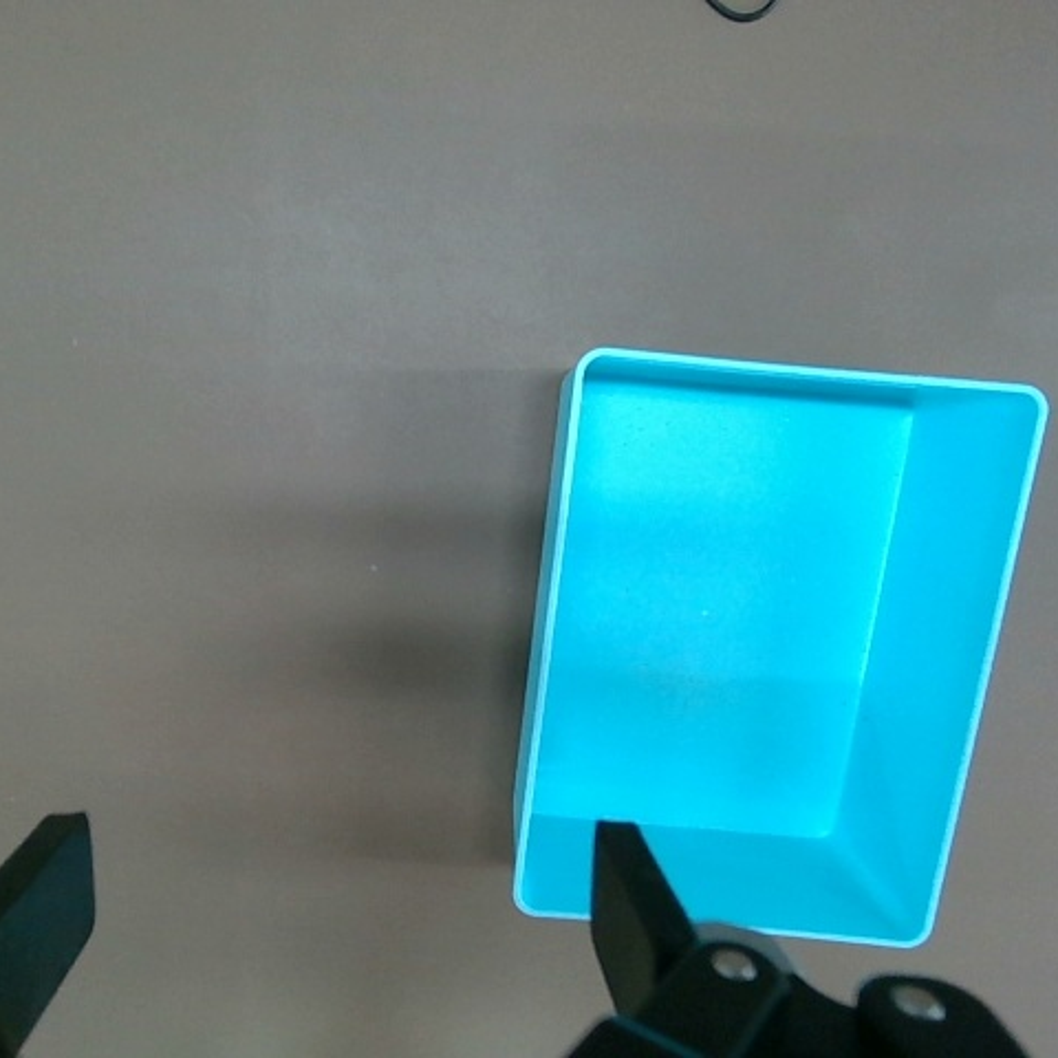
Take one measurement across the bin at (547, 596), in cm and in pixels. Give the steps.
Real size: about 24.2 cm
Opposite edges: (536, 625), (990, 673)
Size in the image = sqrt((990 - 536)^2 + (673 - 625)^2) = 457 px
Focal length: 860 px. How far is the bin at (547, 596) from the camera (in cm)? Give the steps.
Depth = focal length * real size / size in the image = 860 * 24.2 / 457 = 45.5 cm
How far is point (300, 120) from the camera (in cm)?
50.7
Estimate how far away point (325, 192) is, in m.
0.51
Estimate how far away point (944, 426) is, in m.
0.49
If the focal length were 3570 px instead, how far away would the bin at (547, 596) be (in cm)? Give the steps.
Depth = focal length * real size / size in the image = 3570 * 24.2 / 457 = 189.0 cm
